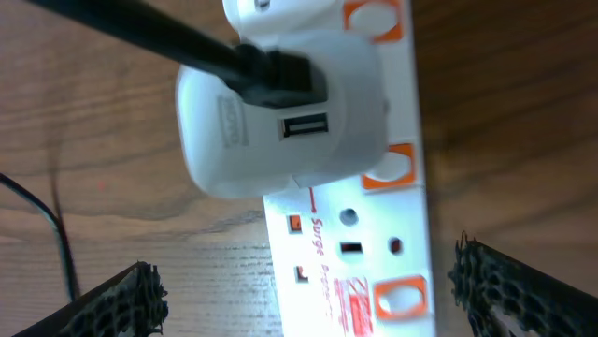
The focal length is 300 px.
Would lining up on the white adapter seen at (260,150) mean heading right?
A) No
B) Yes
Answer: A
how much up/down does the arm need to go, in the tool frame, to face the white adapter seen at (260,150) straight on
A) down: 37 millimeters
B) up: 37 millimeters
Answer: B
what's the forward distance to the white adapter seen at (260,150) from the fingertips along the approach axis
Answer: 16 millimeters
